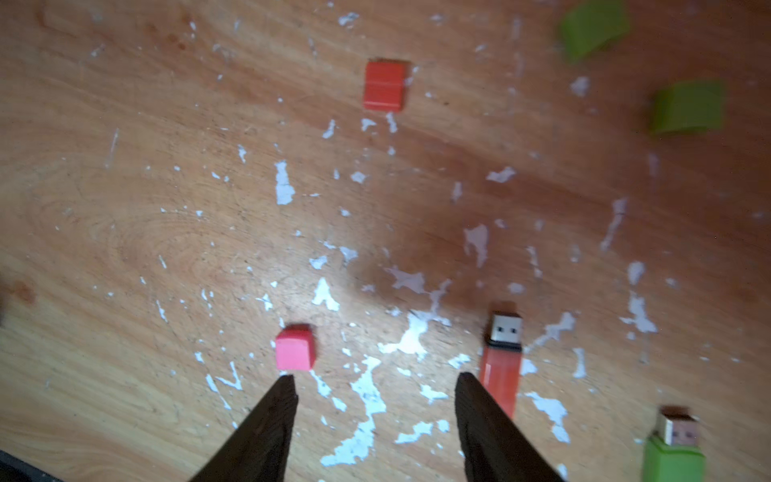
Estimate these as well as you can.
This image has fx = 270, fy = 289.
Q: What distance separates the pink cap near x=294, y=347 from the camera, in centimetres?
A: 13.7 centimetres
Q: Give your best guess for how wide the pink cap near x=294, y=347 is. I need it in centimetres.
A: 2.1 centimetres
Q: At what distance from the camera does the green drive near x=673, y=451 appear, in centimetres?
A: 12.6 centimetres
Q: How wide is the orange cap near x=384, y=85, for grasping purposes, in centimetres?
A: 1.7 centimetres
Q: Compute the depth of the orange drive near x=501, y=367 in camera coordinates. I need it in centimetres.
A: 12.7 centimetres
